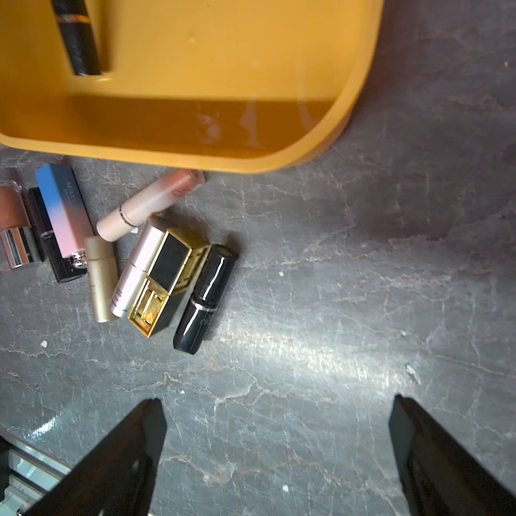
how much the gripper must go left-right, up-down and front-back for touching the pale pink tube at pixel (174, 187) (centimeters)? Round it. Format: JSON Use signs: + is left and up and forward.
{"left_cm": 7, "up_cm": 4, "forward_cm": 13}
